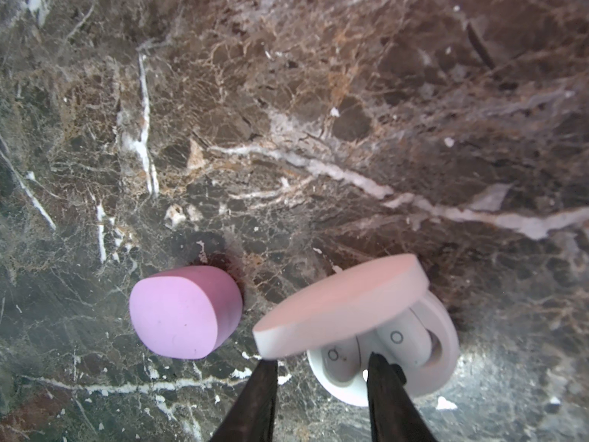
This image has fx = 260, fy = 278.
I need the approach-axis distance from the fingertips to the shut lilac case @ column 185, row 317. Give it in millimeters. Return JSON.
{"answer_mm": 28}
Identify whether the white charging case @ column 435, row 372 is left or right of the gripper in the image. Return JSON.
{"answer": "right"}
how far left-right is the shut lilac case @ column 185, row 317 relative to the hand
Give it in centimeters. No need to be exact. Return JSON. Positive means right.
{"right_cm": -6}
